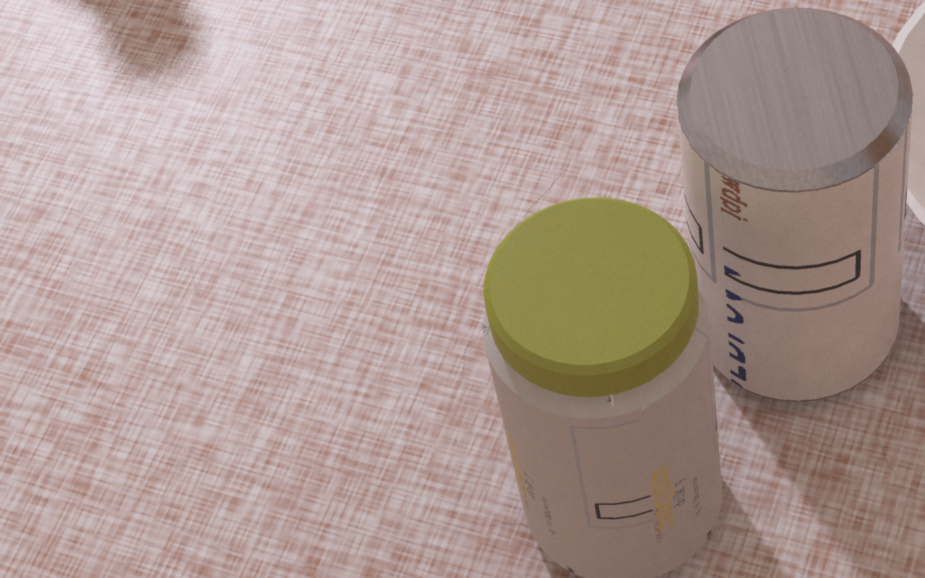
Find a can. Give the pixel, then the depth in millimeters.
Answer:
[797, 198], 593 millimeters

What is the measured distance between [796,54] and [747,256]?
60mm

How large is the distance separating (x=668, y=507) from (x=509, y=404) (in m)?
0.065

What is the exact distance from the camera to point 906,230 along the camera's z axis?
0.719m

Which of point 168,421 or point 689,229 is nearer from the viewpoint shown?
point 689,229

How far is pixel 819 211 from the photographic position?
0.598 m

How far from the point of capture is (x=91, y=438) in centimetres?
71.7

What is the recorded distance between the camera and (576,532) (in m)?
0.633

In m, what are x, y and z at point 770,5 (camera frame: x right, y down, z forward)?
(0.112, -0.103, 0.781)

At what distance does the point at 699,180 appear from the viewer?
613mm

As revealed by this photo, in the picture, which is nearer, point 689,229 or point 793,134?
point 793,134

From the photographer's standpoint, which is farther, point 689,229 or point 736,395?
point 736,395

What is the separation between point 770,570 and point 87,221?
277 millimetres

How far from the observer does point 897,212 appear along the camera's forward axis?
0.626 metres

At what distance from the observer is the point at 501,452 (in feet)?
2.273

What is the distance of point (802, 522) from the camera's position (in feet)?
2.181

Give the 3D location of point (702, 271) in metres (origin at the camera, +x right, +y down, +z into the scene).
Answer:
(0.073, -0.005, 0.653)
